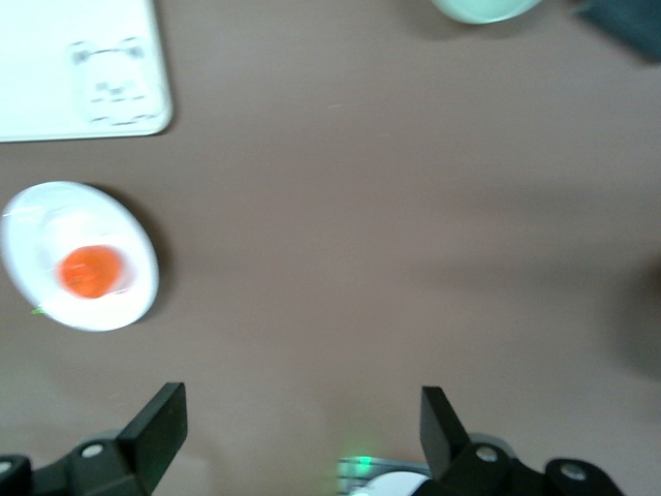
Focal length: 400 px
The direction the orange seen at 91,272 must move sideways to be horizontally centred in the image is right.
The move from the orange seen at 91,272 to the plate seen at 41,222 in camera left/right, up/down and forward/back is 9 centimetres to the left, 7 centimetres up and 3 centimetres forward.
